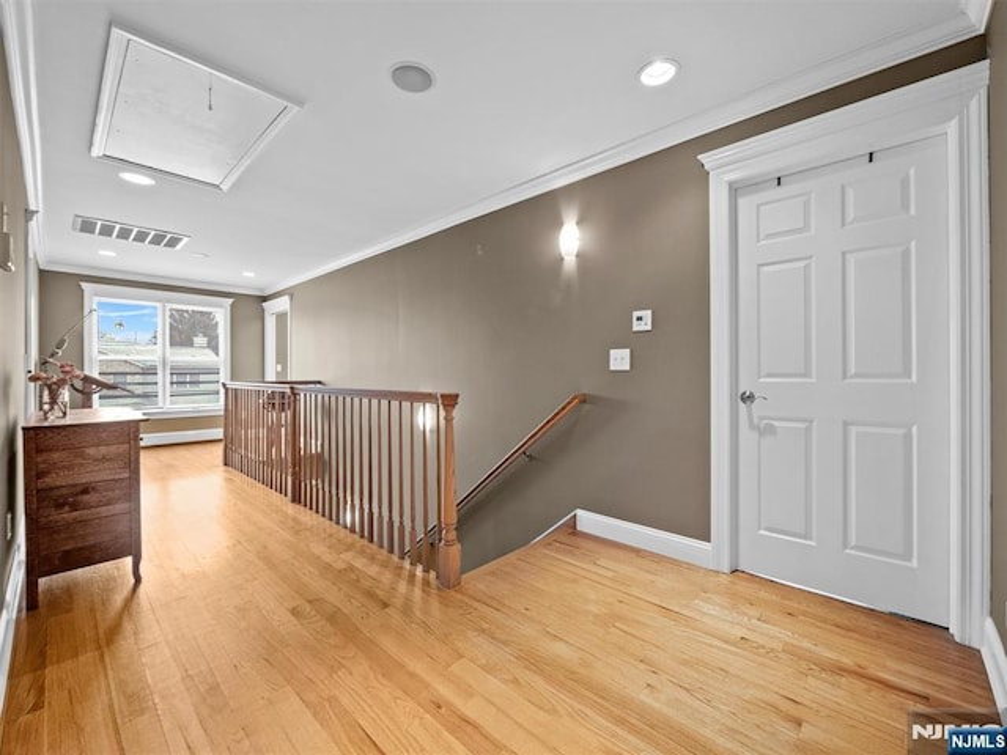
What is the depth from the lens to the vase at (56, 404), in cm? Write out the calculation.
Edges: (52, 384), (52, 419)
True span parallel to the image plane: about 19.0 cm
Apparent span = 419 - 384 = 35 px
Focal length: about 450 px
Depth = focal length * true span / apparent span = 450 * 19.0 / 35 = 244.3 cm
